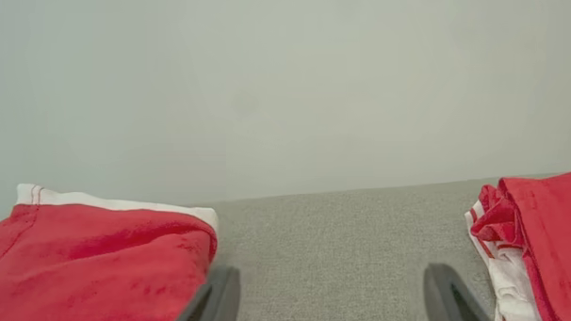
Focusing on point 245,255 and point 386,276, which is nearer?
point 386,276

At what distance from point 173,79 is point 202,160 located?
107mm

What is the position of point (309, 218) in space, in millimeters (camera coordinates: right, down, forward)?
(21, 51, 410)

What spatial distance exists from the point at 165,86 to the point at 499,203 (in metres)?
0.47

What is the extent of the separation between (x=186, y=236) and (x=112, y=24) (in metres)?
0.40

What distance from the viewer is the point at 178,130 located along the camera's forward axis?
658 millimetres

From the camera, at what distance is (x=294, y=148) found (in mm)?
644

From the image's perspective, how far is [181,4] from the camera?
607mm

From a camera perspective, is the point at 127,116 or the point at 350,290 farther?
the point at 127,116

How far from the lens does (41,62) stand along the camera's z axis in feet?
2.14

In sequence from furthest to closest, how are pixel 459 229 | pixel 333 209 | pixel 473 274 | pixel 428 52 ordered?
pixel 428 52
pixel 333 209
pixel 459 229
pixel 473 274

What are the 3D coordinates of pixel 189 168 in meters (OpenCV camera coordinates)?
(-0.131, 0.013, 0.673)

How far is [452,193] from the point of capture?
427 millimetres

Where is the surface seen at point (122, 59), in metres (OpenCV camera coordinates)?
(-0.199, -0.119, 0.638)

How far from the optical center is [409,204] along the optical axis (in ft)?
1.35

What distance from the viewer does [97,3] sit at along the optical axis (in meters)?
0.62

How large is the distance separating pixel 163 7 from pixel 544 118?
489 mm

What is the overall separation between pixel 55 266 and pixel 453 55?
1.615 ft

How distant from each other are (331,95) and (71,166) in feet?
1.24

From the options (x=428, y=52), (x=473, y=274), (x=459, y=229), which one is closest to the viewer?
(x=473, y=274)

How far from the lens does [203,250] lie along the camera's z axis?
30.5 cm

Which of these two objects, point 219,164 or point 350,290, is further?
point 219,164

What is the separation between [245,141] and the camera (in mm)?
651
